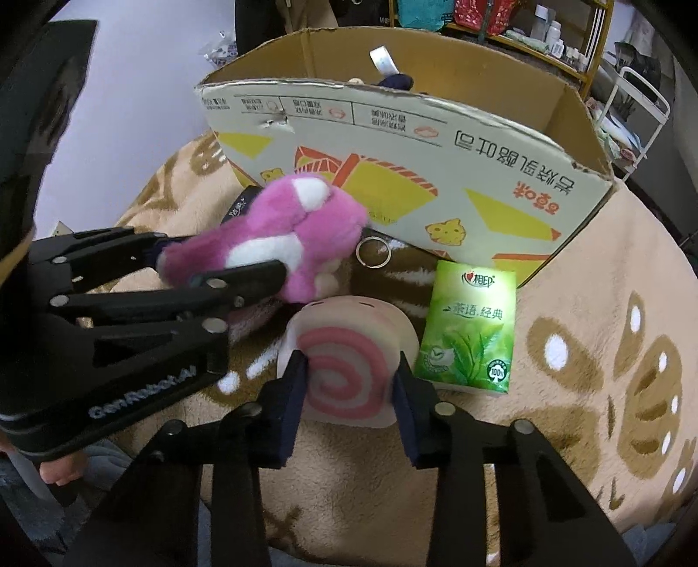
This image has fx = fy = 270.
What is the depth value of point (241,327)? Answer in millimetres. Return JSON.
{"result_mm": 184}
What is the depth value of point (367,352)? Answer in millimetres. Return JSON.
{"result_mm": 106}
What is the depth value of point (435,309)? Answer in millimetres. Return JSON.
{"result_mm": 148}
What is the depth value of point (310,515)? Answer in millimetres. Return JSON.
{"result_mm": 131}
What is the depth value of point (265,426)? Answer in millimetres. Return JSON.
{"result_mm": 72}
